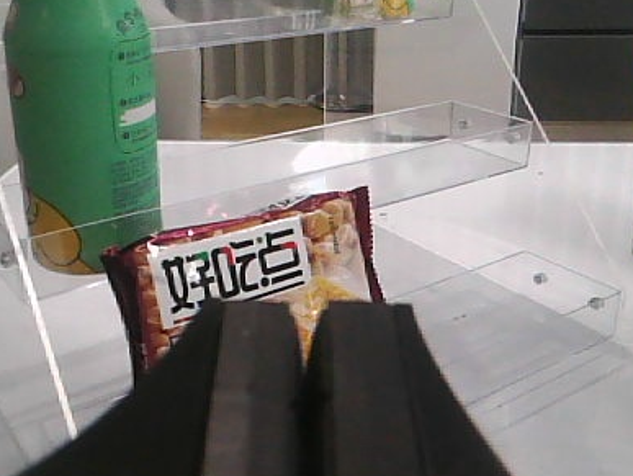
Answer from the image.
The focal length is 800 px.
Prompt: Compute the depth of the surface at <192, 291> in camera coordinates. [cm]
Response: The camera is 36.1 centimeters from the surface at <192, 291>.

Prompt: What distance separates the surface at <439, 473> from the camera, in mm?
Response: The surface at <439, 473> sits about 80 millimeters away.

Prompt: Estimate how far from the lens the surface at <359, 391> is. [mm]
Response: That's 92 millimeters.

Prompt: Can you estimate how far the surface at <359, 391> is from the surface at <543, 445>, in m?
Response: Somewhere around 0.370 meters.

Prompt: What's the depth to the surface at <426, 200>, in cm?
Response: Roughly 76.7 centimeters from the viewpoint.

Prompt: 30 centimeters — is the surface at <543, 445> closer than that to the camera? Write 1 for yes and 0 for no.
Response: 0

